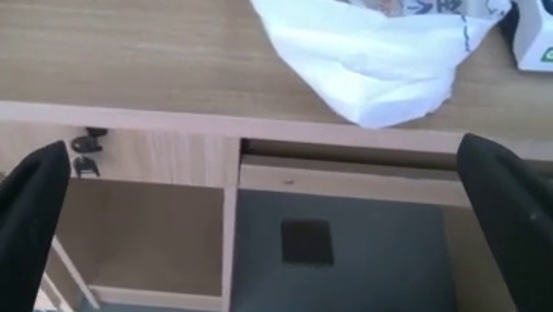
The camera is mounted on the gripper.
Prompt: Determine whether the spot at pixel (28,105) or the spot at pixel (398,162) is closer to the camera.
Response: the spot at pixel (28,105)

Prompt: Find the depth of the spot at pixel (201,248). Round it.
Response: 1.01 meters

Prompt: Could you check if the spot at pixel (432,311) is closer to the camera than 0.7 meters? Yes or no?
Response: no

